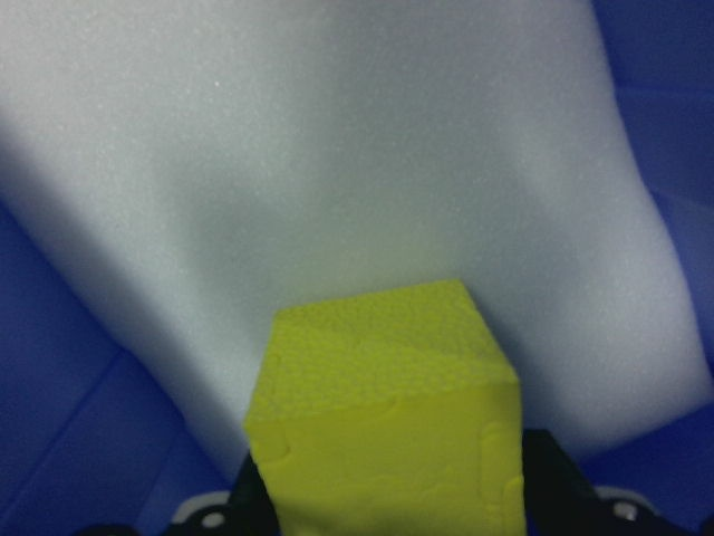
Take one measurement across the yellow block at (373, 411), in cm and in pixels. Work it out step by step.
Actual size ≈ 5.8 cm
Edges: (246, 417), (521, 406)
Size in pixels = √((521 - 246)² + (417 - 406)²) = 275 px
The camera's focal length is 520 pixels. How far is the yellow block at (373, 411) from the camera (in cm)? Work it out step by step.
Depth = focal length × actual size / size in pixels = 520 × 5.8 / 275 = 11.0 cm
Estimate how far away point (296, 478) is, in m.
0.12
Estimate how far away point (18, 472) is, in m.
0.12
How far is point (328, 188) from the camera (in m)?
0.15
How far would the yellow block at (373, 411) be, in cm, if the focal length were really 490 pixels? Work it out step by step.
Depth = focal length × actual size / size in pixels = 490 × 5.8 / 275 = 10.3 cm
